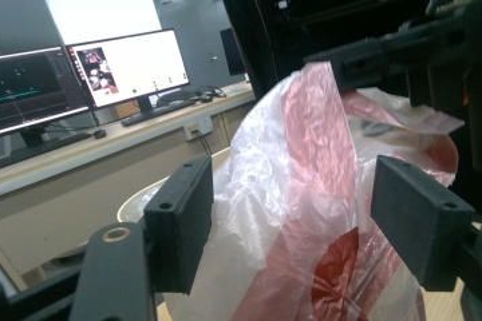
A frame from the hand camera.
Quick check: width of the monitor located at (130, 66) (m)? approximately 0.352 metres
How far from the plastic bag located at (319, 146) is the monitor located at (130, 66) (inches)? approximately 71.4 inches
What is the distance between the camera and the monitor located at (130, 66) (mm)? approximately 1675 millimetres
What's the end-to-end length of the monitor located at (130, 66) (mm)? approximately 589 millimetres
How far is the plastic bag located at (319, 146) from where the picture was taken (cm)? approximately 14.0 centimetres
